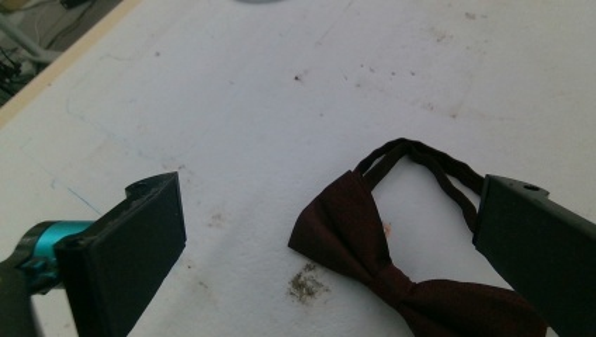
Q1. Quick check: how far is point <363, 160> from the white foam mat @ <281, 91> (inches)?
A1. 3.8

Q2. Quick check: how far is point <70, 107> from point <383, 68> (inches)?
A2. 11.5

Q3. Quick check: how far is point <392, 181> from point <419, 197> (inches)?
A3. 0.7

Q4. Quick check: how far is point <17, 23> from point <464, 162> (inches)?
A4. 97.7

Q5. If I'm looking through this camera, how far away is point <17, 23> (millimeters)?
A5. 1760

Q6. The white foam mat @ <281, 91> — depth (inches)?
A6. 9.7

